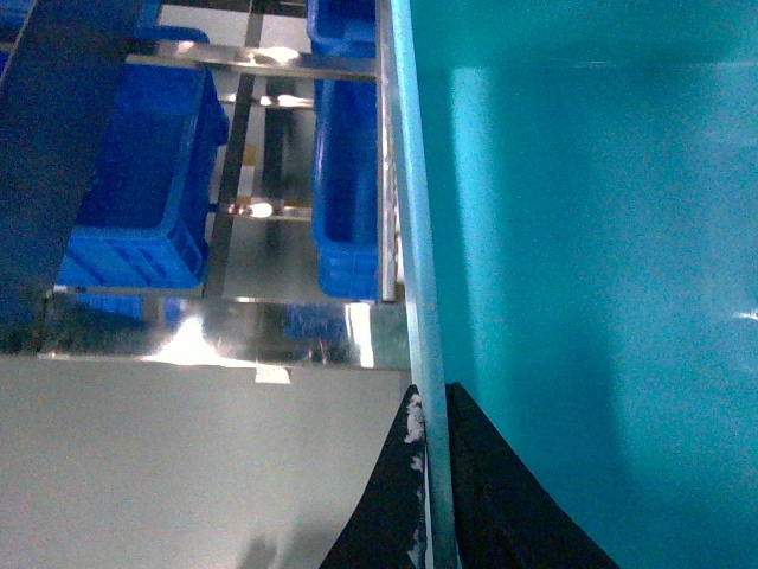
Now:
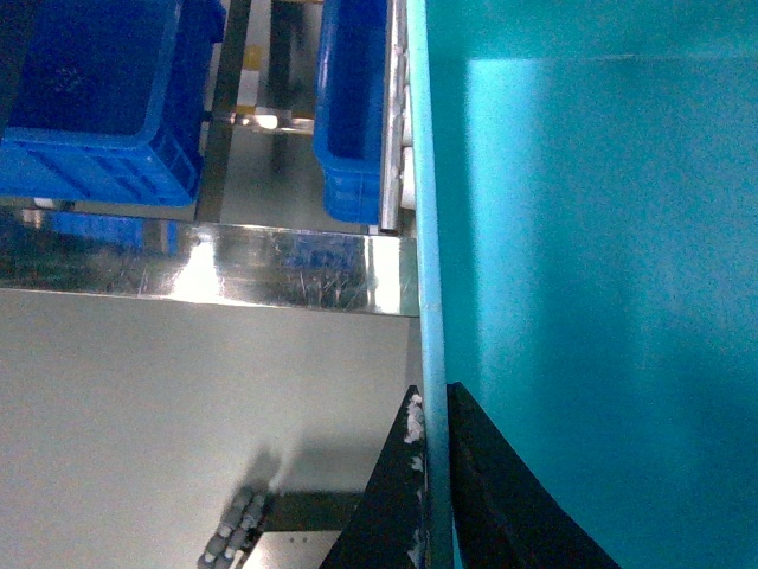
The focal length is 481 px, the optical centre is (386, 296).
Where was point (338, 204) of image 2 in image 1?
[332, 282]
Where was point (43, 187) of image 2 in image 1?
[62, 276]
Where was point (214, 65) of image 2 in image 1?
[219, 164]
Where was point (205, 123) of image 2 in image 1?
[211, 214]
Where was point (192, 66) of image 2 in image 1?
[202, 167]
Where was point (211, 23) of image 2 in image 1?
[217, 129]
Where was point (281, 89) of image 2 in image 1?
[275, 181]
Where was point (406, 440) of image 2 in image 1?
on the gripper
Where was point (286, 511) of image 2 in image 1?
out of view
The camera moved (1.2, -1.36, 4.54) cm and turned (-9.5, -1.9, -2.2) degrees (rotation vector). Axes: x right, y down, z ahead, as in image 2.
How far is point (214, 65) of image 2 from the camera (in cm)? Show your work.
In image 1: (219, 164)
Lens distortion: small
Without the rotation = (219, 164) rotated by (9.5, 1.9, 2.2) degrees = (234, 69)
Shift in x = 234 - 214 = 20 px
Pixels from centre = 234 - 386 = -152 px
Depth = (focal length * move right - pixels from centre * move ahead) / shift = (481 * 1.2 - (-152) * 4.54) / 20 = (577.2 - (-690.08)) / 20 = 1267.28 / 20 = 63.4 cm
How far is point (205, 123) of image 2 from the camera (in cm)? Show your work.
In image 1: (211, 214)
Lens distortion: small
Without the rotation = (211, 214) rotated by (9.5, 1.9, 2.2) degrees = (226, 124)
Shift in x = 226 - 205 = 21 px
Pixels from centre = 226 - 386 = -160 px
Depth = (focal length * move right - pixels from centre * move ahead) / shift = (481 * 1.2 - (-160) * 4.54) / 21 = (577.2 - (-726.4)) / 21 = 1303.6 / 21 = 62.1 cm
